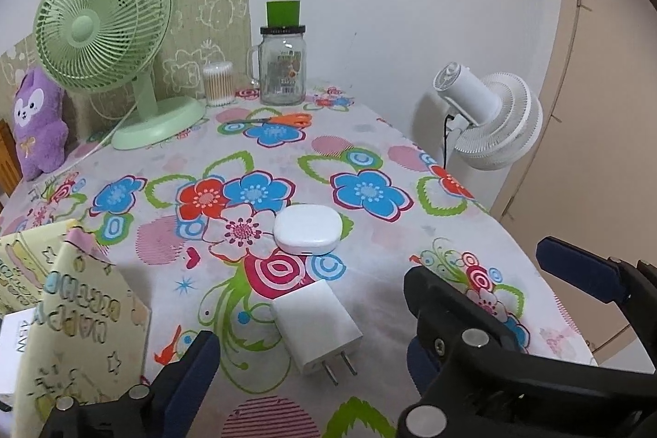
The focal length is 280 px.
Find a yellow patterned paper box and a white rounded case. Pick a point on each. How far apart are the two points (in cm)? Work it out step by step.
Yellow patterned paper box: pixel (92, 310), depth ≈ 11.0 cm
White rounded case: pixel (307, 235), depth ≈ 21.3 cm
Gap across the image ≈ 11.6 cm
Depth gap = 21.3 - 11.0 = 10.3 cm
Distance = √(gap across the image² + depth gap²) = √(11.6² + 10.3²) = 15.5 cm
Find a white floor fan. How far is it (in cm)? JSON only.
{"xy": [494, 120], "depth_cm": 50.6}
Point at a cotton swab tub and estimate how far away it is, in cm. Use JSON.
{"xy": [219, 83], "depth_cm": 40.8}
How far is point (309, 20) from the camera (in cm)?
42.5
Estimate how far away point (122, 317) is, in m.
0.139
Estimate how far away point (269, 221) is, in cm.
24.5
